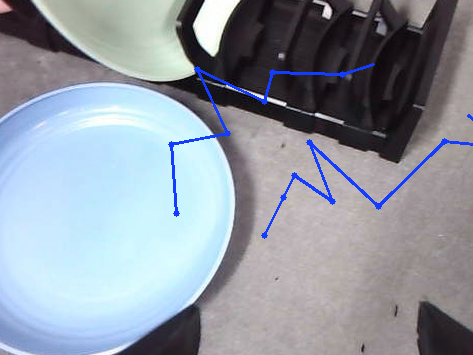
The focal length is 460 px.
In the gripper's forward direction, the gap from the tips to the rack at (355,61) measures 8.4 in.
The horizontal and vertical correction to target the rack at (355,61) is 1.2 in to the right and 2.1 in up.
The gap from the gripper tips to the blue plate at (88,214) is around 10.7 in.
